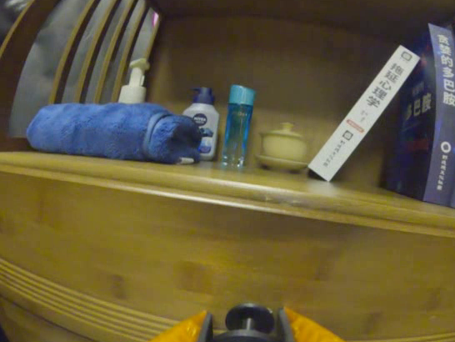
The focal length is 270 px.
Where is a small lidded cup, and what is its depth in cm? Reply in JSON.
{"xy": [283, 145], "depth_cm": 36.6}
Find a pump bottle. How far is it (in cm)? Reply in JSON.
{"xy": [134, 84], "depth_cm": 36.9}
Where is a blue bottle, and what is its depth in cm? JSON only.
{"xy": [237, 124], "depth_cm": 38.7}
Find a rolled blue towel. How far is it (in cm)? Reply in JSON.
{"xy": [111, 132], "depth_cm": 19.8}
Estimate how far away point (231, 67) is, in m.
0.444
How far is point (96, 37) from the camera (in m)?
0.257
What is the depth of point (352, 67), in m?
0.427
